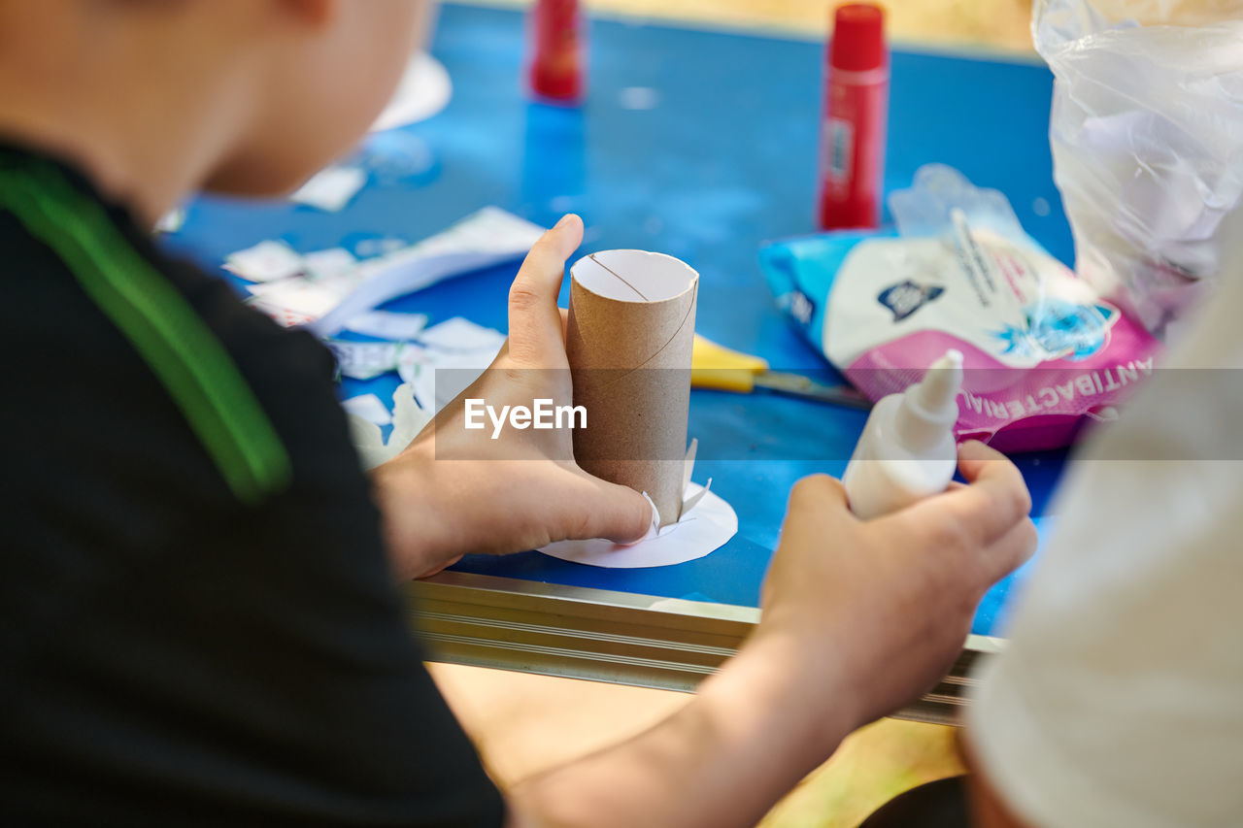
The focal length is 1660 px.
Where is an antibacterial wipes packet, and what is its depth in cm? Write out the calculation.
Position in the image: (964, 310)
Opposite edges: (775, 243), (1136, 384)
Size in pixels = sqrt((1136 - 775)^2 + (384 - 243)^2) = 388 px
True size ≈ 15.7 cm
Depth = focal length * true size / size in pixels = 1660 * 15.7 / 388 = 67.2 cm
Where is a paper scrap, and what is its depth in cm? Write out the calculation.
Position in the image: (430, 262)
Opposite edges: (314, 327), (537, 225)
Size in pixels = sqrt((537 - 314)^2 + (327 - 225)^2) = 245 px
True size ≈ 11.2 cm
Depth = focal length * true size / size in pixels = 1660 * 11.2 / 245 = 75.9 cm
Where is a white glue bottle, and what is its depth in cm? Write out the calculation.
Position in the image: (908, 444)
Opposite edges: (861, 517), (961, 353)
Size in pixels = sqrt((961 - 861)^2 + (517 - 353)^2) = 192 px
True size ≈ 5.8 cm
Depth = focal length * true size / size in pixels = 1660 * 5.8 / 192 = 50.1 cm
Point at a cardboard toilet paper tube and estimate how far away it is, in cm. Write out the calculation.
Position in the image: (633, 370)
Opposite edges: (625, 250), (662, 523)
Size in pixels = sqrt((662 - 625)^2 + (523 - 250)^2) = 275 px
True size ≈ 9.6 cm
Depth = focal length * true size / size in pixels = 1660 * 9.6 / 275 = 57.9 cm
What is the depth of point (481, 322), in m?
0.714
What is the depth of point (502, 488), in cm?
55.6
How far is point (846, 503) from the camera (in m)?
0.511
